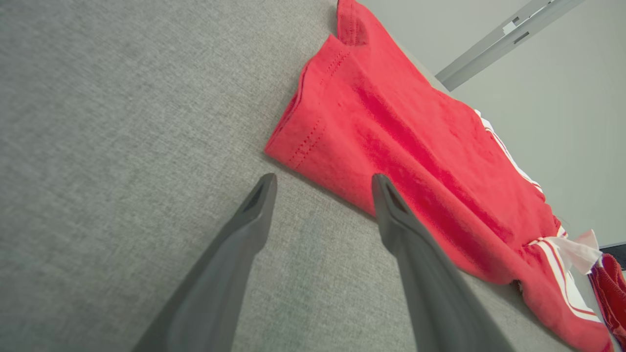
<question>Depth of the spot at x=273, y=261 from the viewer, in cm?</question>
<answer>Somewhere near 10.8 cm.</answer>
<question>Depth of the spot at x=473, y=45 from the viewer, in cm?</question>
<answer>Somewhere near 58.6 cm.</answer>
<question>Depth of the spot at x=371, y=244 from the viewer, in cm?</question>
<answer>Somewhere near 13.9 cm.</answer>
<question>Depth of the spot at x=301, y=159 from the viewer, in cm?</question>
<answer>Somewhere near 12.7 cm.</answer>
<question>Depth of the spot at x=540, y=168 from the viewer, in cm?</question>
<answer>Somewhere near 77.0 cm.</answer>
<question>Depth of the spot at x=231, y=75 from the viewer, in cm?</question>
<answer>Somewhere near 13.3 cm.</answer>
